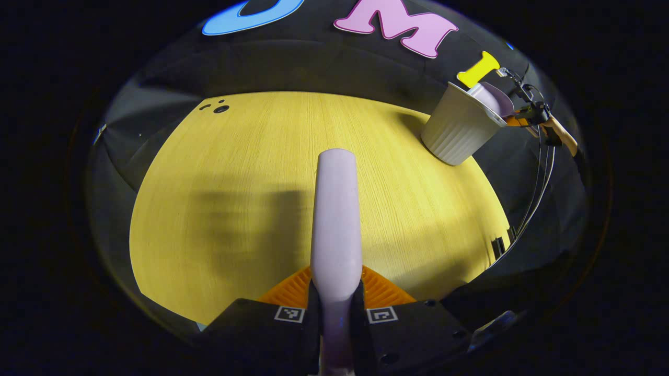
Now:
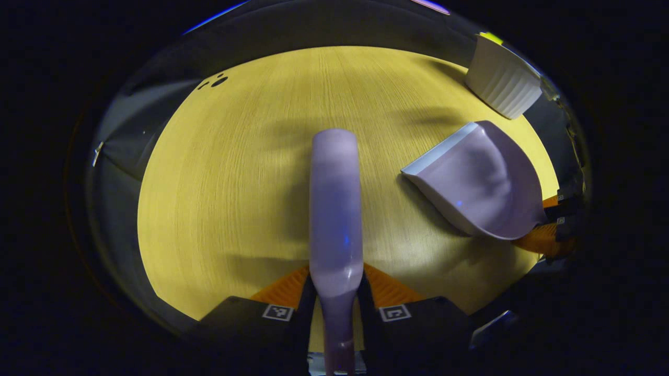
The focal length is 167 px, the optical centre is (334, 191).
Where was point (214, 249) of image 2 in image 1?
[225, 255]
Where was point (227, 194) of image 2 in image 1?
[240, 213]
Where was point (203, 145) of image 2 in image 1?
[214, 170]
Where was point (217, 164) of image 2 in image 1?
[229, 189]
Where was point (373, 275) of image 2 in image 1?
on the gripper
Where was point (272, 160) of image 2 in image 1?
[277, 193]
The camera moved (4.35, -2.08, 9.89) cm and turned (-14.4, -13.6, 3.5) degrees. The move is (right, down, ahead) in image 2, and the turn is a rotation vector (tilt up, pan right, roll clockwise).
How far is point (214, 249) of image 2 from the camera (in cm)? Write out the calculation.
In image 1: (225, 255)
Lens distortion: too large to triangulate
Depth by eye ≈ 16.0 cm
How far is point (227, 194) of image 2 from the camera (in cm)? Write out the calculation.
In image 1: (240, 213)
Lens distortion: too large to triangulate
Depth by eye ≈ 18.2 cm
